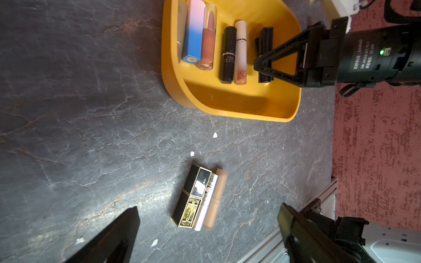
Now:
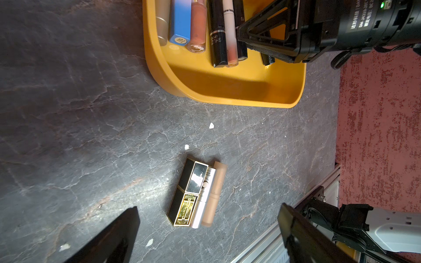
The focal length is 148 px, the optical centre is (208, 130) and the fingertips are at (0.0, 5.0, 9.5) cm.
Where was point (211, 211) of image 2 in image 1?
[212, 216]
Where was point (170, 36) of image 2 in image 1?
[183, 56]
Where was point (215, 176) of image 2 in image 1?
[217, 182]
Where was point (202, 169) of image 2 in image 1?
[206, 175]
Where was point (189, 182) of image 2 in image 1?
[194, 186]
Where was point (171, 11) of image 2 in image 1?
[185, 36]
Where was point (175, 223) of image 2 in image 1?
[180, 224]
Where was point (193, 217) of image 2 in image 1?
[196, 220]
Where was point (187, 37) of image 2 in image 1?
[198, 57]
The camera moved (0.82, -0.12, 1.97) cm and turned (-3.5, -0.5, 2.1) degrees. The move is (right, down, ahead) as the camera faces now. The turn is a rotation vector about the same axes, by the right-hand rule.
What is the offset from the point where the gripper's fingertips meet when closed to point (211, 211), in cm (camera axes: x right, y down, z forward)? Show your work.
Same point in image 1: (212, 216)
Lens distortion: small
With the camera's turn undone = (212, 216) rotated by (3.5, 0.5, -2.1) degrees = (216, 204)
Disparity in y = 204 − 211 = -7 px, too small to triangulate
Depth ≈ 20.9 cm
Right of the camera ≈ 0.3 cm
Down from the camera ≈ 10.8 cm
Offset = (right, down, depth) − fingertips = (0.3, 10.8, 20.9) − (0.0, 5.0, 9.5) = (0.3, 5.8, 11.4) cm
Between the fingers? no
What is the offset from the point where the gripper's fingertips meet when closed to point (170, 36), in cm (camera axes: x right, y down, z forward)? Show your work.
Same point in image 1: (183, 56)
Lens distortion: small
With the camera's turn undone = (183, 56) rotated by (3.5, 0.5, -2.1) degrees = (181, 45)
Disparity in x = 181 − 170 = 11 px
Pixels from centre = 181 − 208 = -27 px
Depth = (focal length × move right − pixels from centre × move ahead) / disparity = (148 × 0.82 − (-27) × 1.97) / 11 = (121.36 − (-53.19)) / 11 = 174.55 / 11 = 15.9 cm
Right of the camera ≈ -4.1 cm
Down from the camera ≈ -9.5 cm
Offset = (right, down, depth) − fingertips = (-4.1, -9.5, 15.9) − (0.0, 5.0, 9.5) = (-4.1, -14.5, 6.4) cm
Between the fingers? no
